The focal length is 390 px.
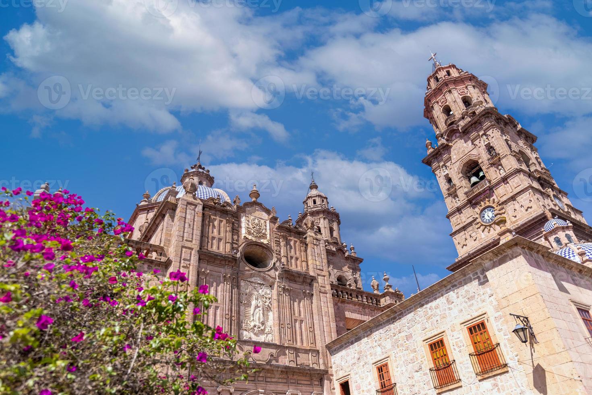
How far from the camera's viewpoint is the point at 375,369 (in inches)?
722

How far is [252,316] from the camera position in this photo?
20203 millimetres

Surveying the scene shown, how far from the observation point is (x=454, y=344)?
15258mm

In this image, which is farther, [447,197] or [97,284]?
[447,197]

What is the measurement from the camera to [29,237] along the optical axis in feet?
27.7

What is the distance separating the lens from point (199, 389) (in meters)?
10.4

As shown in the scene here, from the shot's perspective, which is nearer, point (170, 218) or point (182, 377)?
point (182, 377)

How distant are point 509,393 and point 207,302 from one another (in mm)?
10647

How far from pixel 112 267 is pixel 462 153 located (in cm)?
4139

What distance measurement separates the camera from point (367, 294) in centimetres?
2583

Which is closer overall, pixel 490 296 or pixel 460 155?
pixel 490 296

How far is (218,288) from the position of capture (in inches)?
781

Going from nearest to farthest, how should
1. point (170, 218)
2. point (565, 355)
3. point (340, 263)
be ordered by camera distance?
1. point (565, 355)
2. point (170, 218)
3. point (340, 263)

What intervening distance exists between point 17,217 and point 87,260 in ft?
6.13

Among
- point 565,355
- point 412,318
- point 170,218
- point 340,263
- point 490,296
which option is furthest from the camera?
point 340,263

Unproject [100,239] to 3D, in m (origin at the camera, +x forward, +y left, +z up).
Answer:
(10.88, 5.51, -1.18)

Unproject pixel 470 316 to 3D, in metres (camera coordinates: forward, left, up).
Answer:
(14.91, -6.76, -4.60)

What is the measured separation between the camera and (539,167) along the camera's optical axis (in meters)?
41.4

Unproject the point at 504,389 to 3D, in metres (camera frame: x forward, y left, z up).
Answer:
(13.09, -7.07, -6.52)

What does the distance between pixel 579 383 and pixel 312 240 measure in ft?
52.7

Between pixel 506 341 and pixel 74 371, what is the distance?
1323cm

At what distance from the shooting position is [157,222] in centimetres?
2277

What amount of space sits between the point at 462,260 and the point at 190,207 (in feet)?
92.1
